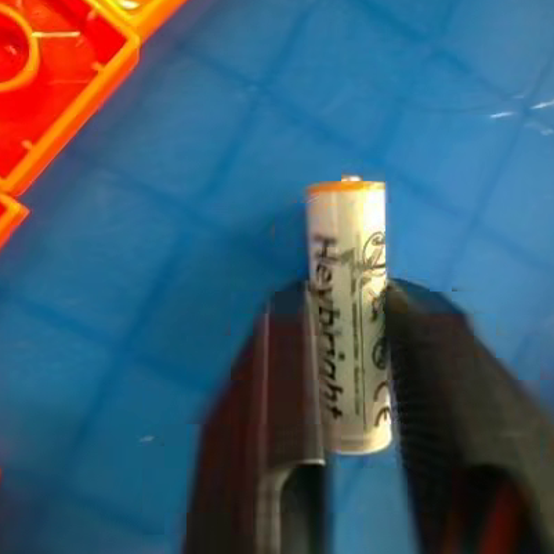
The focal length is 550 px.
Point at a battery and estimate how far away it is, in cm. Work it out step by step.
Location: (351, 314)
Edge pixels: (344, 179), (353, 453)
Size in the image = sqrt((353 - 344)^2 + (453 - 179)^2) = 274 px
Real size: about 5.0 cm
Depth = focal length * real size / size in the image = 550 * 5.0 / 274 = 10.0 cm
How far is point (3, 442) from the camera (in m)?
0.100
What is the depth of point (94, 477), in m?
0.104
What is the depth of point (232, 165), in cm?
10.9
